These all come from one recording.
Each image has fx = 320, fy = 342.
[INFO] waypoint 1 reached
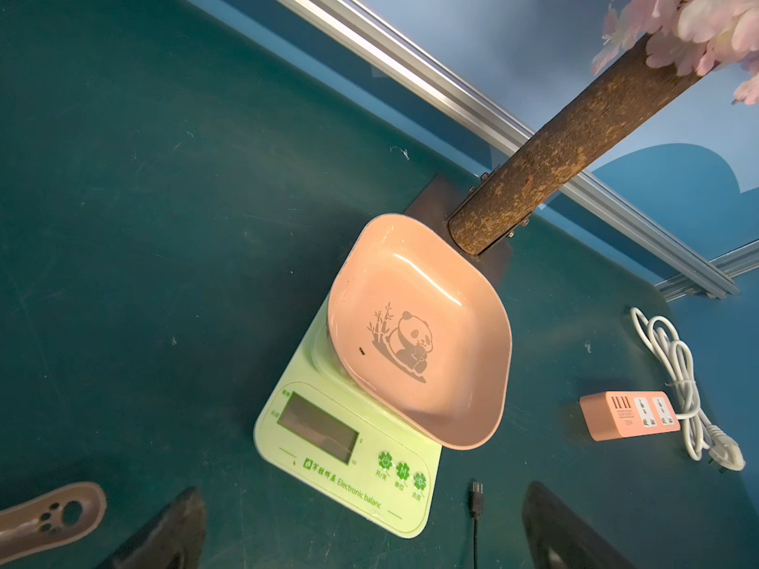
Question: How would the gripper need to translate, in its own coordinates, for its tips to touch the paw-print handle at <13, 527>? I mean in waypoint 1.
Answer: Left by 14.8 cm, down by 4.9 cm, forward by 1.8 cm.

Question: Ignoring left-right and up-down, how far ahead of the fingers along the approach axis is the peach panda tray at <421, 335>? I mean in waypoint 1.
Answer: 15.0 cm.

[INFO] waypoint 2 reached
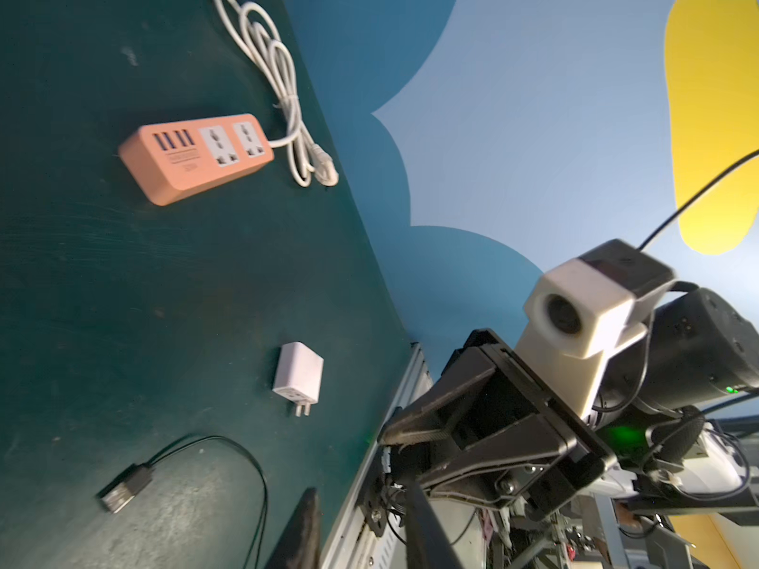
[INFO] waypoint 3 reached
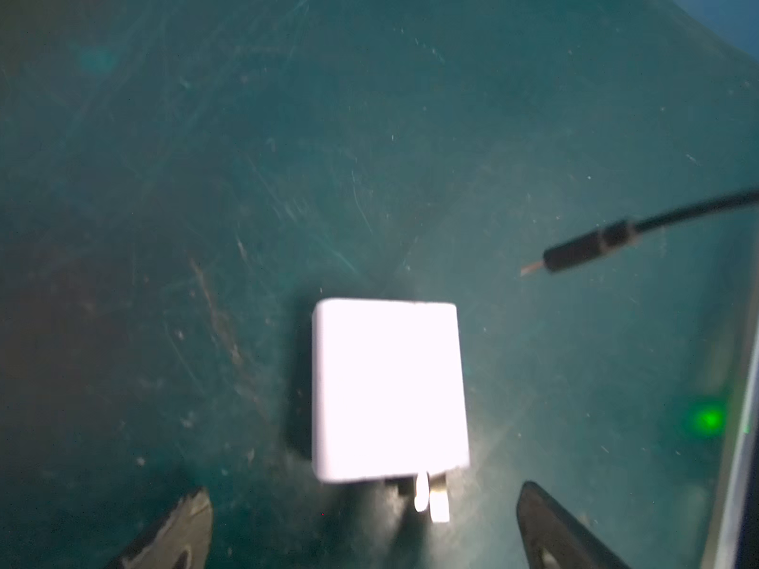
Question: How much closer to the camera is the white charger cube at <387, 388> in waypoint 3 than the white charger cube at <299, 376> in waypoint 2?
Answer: 23.8 cm.

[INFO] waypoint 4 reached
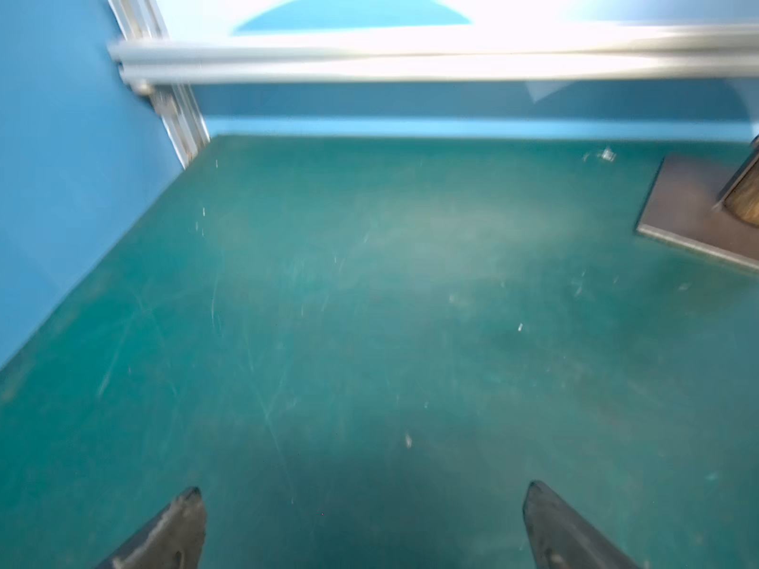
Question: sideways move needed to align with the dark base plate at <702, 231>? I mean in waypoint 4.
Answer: Right by 25.2 cm.

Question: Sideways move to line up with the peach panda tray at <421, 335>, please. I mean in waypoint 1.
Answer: Right by 4.5 cm.

